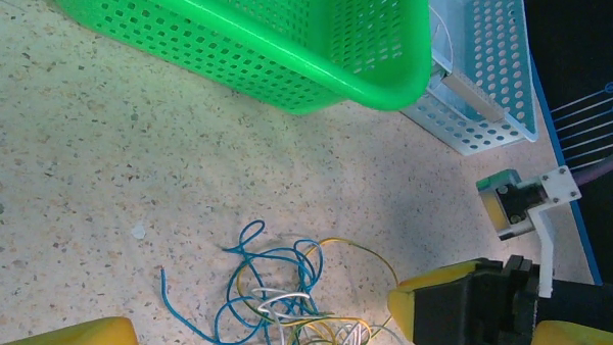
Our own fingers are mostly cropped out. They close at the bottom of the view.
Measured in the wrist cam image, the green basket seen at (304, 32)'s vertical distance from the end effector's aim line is 4.2 cm up.
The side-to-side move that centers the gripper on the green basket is 2.6 cm left.
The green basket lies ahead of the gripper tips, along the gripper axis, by 31.1 cm.
